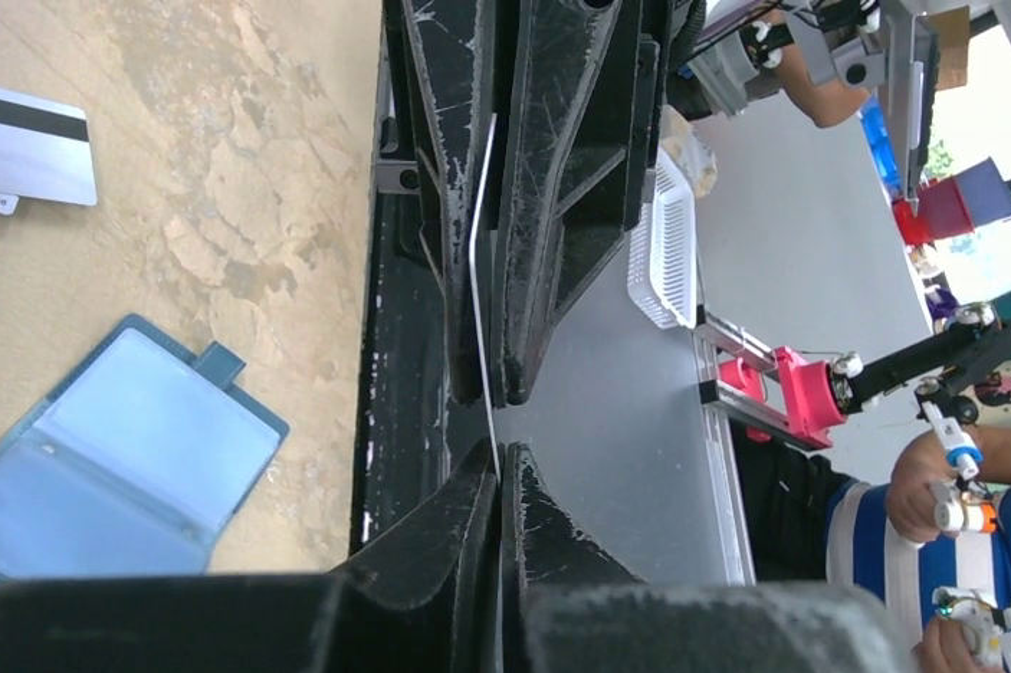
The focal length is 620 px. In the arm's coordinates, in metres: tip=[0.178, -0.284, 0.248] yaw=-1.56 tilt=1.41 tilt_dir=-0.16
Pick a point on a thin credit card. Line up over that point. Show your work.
Thin credit card: at (475, 288)
Going straight down, the gripper lands at: (164, 559)
Gap right in the image ≈ -0.041 m (measured parallel to the ground, though from here the point appears right of the landing spot)
Gap up in the image ≈ 0.010 m
Image right, in the arm's axes = (cos(yaw), sin(yaw)) = (cos(-1.56), sin(-1.56)) = (0.011, -1.000)
Image up, in the arm's axes = (-sin(yaw), cos(yaw)) = (1.000, 0.011)
Move = gap right × image right + gap up × image up = -0.041 × (0.011, -1.000) + 0.010 × (1.000, 0.011) = (0.010, 0.041) m
New position = tip + move = (0.178, -0.284) + (0.010, 0.041) = (0.188, -0.243) m
Distance to move = √(0.010² + 0.041²) = 0.042 m
Lined up before the move (within 0.02 m)? 0.042 ≥ 0.02, so no
